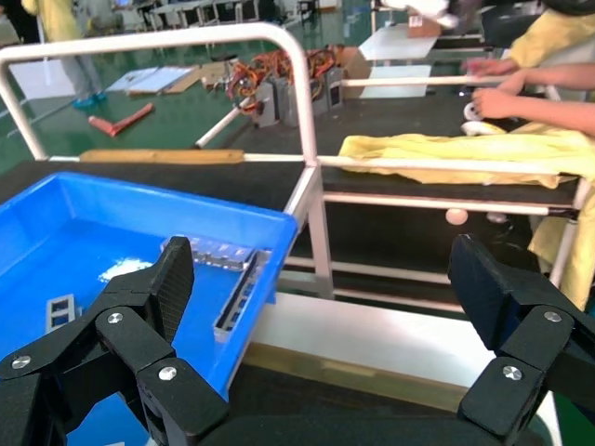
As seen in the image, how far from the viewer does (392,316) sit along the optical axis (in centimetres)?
71.4

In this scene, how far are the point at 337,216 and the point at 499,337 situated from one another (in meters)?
1.395

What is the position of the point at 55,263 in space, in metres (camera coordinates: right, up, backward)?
(-0.307, -0.051, -0.509)

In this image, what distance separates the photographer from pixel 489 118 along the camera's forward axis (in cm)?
122.8

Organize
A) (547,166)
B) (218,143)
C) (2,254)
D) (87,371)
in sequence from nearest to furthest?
(87,371) < (2,254) < (547,166) < (218,143)

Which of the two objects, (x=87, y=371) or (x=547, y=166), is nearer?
(x=87, y=371)

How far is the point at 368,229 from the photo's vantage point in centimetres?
145.8

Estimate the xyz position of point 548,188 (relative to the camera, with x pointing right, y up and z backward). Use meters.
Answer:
(0.608, 0.085, -0.977)

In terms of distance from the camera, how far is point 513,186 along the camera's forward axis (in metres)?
1.001

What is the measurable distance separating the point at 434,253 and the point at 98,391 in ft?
4.449

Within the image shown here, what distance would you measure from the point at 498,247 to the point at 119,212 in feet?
3.927

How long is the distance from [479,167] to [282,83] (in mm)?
775

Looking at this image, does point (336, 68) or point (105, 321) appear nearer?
point (105, 321)

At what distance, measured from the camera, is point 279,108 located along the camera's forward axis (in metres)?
1.496

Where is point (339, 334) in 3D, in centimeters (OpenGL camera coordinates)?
(7.2, -19.1, -68.6)

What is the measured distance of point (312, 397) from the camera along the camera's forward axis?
0.582m

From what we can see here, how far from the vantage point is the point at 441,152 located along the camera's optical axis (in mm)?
1091

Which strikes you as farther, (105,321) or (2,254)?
(2,254)

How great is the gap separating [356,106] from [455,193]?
2.402 feet

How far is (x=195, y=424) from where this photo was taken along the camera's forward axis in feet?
0.240

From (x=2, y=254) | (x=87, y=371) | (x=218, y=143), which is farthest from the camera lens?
(x=218, y=143)

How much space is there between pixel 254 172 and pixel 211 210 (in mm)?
270

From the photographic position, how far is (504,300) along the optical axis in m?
0.117
